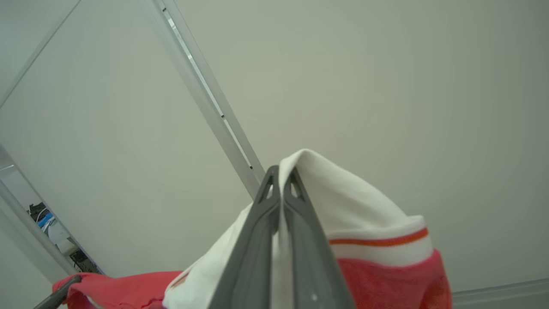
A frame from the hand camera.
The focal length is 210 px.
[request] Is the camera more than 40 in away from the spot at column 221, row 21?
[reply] no
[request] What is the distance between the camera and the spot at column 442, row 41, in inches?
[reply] roughly 15.4 in
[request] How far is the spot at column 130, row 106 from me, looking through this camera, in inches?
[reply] roughly 25.0 in
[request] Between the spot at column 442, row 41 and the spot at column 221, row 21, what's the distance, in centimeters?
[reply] roughly 46.0 cm
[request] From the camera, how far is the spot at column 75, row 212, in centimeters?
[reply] roughly 93.2 cm
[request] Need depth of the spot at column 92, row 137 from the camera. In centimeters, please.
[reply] roughly 72.6 cm
